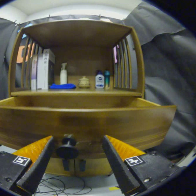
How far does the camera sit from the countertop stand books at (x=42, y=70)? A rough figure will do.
0.43 meters
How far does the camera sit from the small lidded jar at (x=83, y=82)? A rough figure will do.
0.57 meters
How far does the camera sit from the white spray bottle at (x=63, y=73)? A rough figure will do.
0.57 meters
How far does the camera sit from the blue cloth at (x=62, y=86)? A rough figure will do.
0.49 meters
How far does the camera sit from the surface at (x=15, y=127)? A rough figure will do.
0.12 meters
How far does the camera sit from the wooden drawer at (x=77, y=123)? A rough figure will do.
0.14 meters
